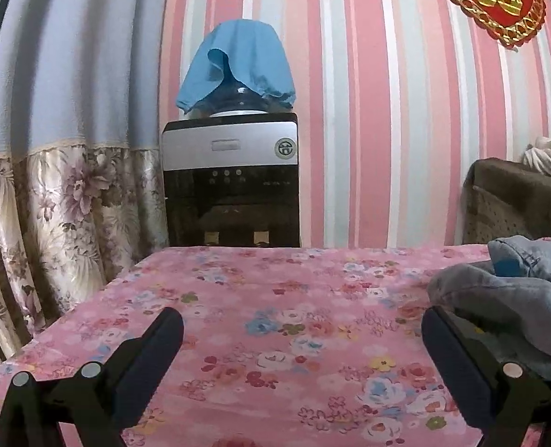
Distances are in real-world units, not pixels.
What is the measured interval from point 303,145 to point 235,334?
785 mm

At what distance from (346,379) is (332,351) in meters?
0.04

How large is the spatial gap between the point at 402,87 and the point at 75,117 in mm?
985

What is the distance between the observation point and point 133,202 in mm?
740

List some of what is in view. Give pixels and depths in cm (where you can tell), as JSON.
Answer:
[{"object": "blue cloth", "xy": [239, 64], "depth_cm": 69.9}, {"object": "pleated curtain", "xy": [18, 115]}, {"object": "water dispenser", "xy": [232, 176]}, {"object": "pink flowered sheet", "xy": [277, 373], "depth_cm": 24.0}, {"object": "pink striped wall", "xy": [371, 91], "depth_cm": 89.8}]

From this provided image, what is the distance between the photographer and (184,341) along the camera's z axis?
290 mm

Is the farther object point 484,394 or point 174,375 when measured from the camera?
point 174,375

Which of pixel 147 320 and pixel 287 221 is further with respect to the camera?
pixel 287 221

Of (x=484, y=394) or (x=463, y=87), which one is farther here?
(x=463, y=87)

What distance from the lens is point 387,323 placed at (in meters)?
0.31

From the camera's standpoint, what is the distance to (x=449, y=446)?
0.426 ft

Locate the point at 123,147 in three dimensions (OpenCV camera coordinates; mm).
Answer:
(-409, -204, 685)

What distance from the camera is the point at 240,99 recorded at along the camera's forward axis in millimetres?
780

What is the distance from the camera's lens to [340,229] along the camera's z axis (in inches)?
40.44

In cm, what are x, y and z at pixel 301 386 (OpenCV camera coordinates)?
(2.0, 14.0, 22.1)

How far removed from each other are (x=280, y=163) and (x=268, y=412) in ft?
1.85

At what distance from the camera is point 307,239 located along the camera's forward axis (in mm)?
1050

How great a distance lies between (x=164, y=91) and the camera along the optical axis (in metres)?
0.97
